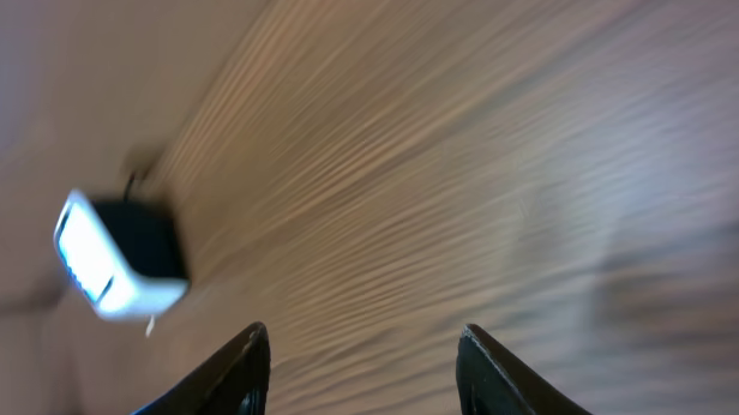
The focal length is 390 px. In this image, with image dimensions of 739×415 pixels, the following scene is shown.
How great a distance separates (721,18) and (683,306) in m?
0.101

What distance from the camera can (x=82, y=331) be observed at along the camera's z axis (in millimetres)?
690

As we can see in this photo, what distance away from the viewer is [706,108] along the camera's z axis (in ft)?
0.449

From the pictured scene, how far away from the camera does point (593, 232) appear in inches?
6.30

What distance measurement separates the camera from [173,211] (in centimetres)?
42.3

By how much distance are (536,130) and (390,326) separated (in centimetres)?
13.4

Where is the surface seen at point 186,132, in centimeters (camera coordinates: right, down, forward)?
(-19.0, -7.8, 39.9)

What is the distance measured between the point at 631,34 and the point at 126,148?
46.5 centimetres

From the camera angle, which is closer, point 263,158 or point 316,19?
point 316,19

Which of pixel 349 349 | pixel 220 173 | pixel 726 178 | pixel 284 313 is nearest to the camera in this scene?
pixel 726 178

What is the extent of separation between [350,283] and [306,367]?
0.080 meters

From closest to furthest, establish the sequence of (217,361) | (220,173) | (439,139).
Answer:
(217,361) → (439,139) → (220,173)

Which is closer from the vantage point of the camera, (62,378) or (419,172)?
(419,172)

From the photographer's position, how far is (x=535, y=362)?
176mm

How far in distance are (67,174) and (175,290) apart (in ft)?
0.667

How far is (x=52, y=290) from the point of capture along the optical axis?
32.82 inches

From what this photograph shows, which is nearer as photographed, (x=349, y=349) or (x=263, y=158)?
(x=349, y=349)

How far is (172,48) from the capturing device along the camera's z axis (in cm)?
31.6

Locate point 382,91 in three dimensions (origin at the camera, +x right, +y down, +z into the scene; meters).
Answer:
(0.007, -0.069, 0.231)

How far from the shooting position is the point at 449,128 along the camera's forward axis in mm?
202

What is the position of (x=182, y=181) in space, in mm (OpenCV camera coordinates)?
(-198, -27, 407)

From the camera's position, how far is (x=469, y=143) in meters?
0.195

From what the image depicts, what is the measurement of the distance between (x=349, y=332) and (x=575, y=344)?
0.133 meters
